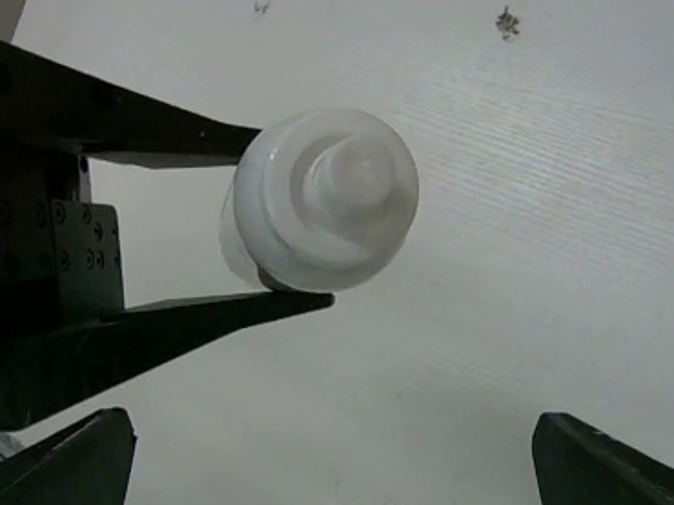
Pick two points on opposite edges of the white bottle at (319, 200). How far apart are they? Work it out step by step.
True span: about 4.0 cm
Opposite edges: (319, 112), (319, 290)
Span in pixels = 290 - 112 = 178 px
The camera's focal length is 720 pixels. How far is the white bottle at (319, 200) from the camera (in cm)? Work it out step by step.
Distance from the camera = focal length * true span / span in pixels = 720 * 4.0 / 178 = 16.2 cm
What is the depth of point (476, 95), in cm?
46.0
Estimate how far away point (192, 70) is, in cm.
57.8
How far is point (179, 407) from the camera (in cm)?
54.7
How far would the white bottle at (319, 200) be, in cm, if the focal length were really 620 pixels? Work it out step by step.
Distance from the camera = focal length * true span / span in pixels = 620 * 4.0 / 178 = 13.9 cm
